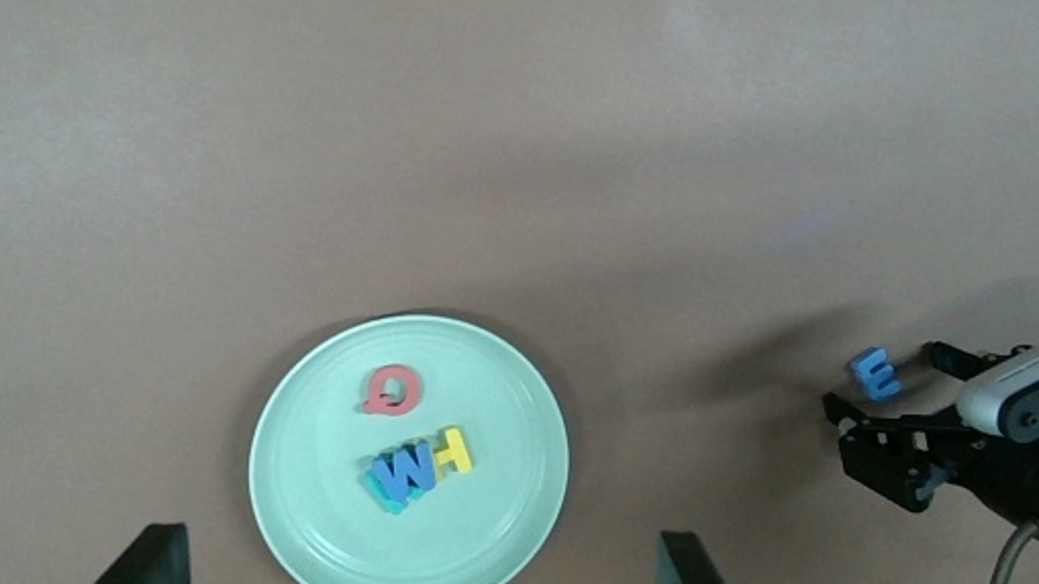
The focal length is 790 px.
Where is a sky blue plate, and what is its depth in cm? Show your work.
Location: (429, 560)
Endpoints: (271, 549), (546, 384)
Size in pixels = √((546 − 271)² + (549 − 384)²) = 321 px
True size ≈ 19.9 cm
Depth = focal length × true size / size in pixels = 790 × 19.9 / 321 = 49.0 cm
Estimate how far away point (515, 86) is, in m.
0.50
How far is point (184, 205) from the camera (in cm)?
47.3
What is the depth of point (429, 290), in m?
0.51
